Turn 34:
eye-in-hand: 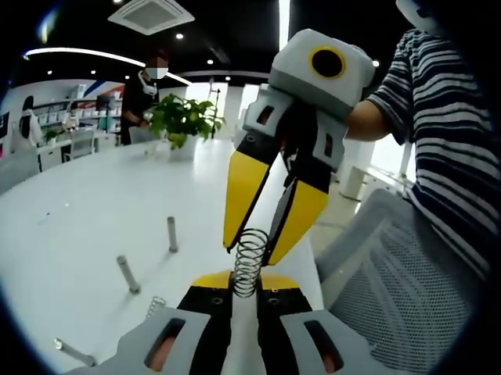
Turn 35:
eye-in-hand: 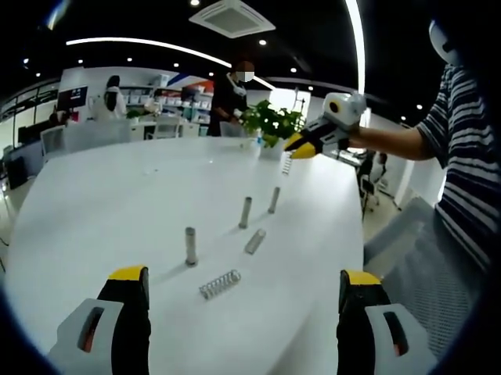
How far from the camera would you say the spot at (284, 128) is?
approx. 820 mm
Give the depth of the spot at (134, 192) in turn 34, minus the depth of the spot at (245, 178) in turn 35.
-156 mm
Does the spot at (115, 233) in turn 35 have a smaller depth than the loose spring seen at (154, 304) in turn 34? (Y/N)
N
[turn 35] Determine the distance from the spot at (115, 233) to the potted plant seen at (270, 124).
approx. 855 mm
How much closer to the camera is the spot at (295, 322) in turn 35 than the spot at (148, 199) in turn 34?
211 mm
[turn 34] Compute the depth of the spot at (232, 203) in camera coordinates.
approx. 77 mm
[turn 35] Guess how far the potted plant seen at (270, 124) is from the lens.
approx. 850 mm
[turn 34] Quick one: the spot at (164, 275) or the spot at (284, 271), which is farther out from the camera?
the spot at (284, 271)
